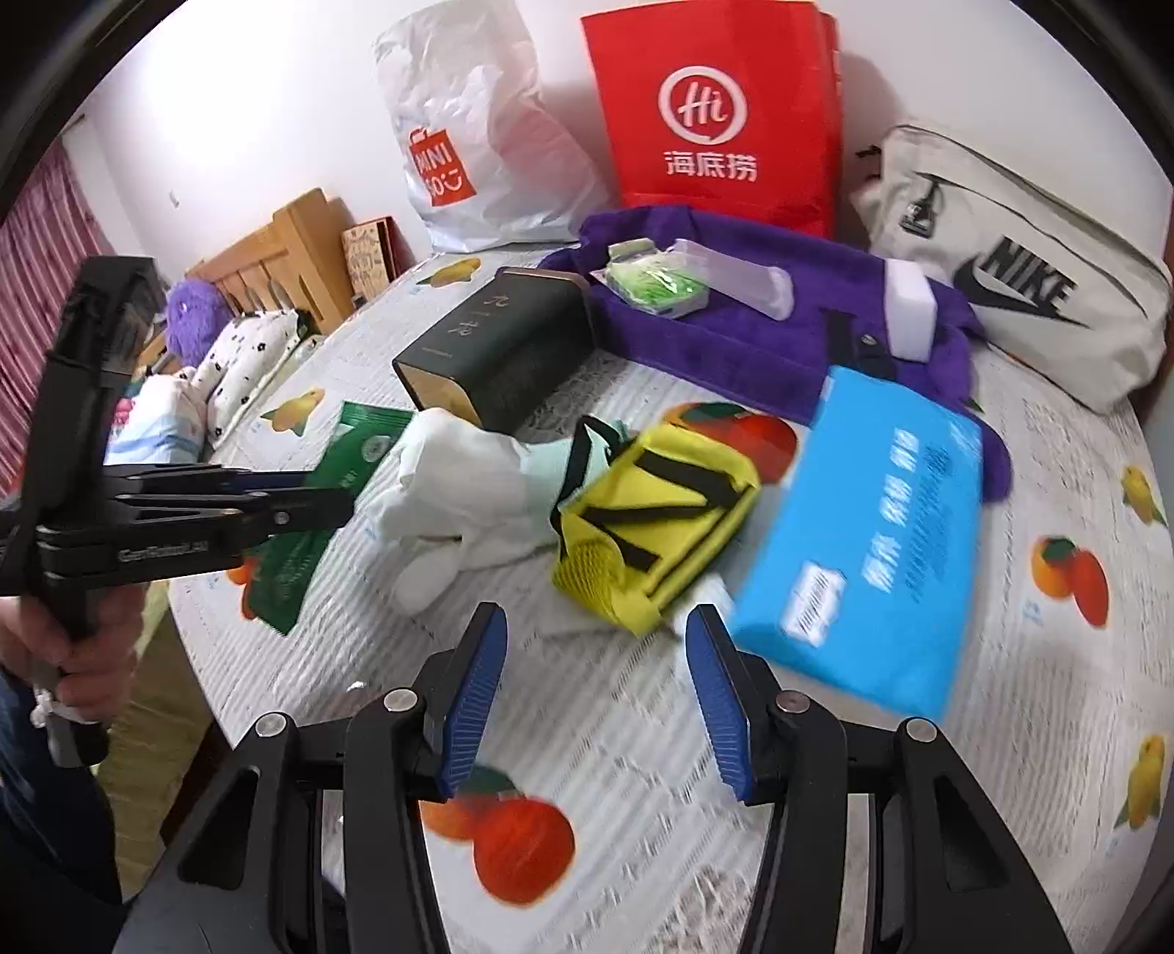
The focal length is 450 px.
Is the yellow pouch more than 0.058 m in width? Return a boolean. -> True
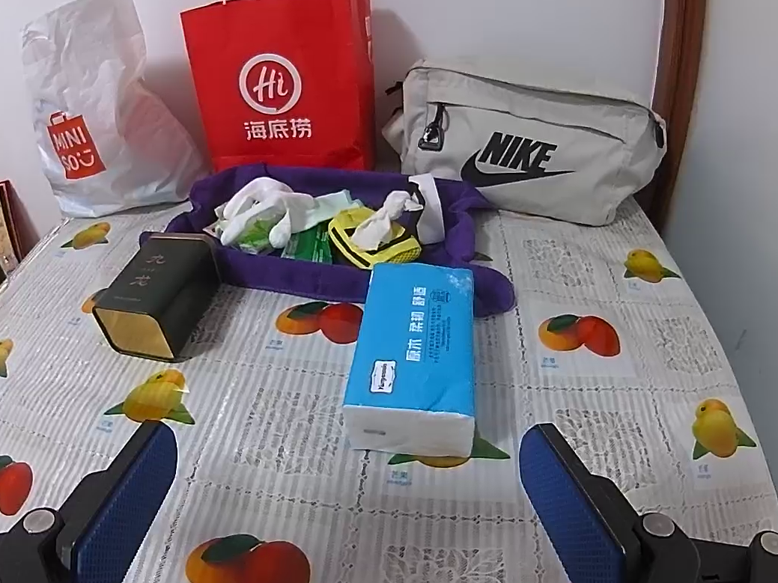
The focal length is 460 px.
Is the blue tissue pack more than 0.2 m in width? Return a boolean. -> False
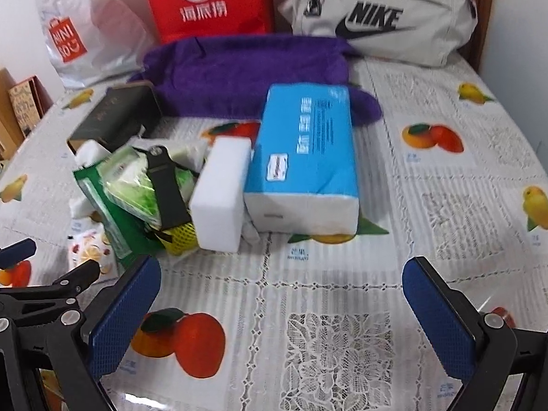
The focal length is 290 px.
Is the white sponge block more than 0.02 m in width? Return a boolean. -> True
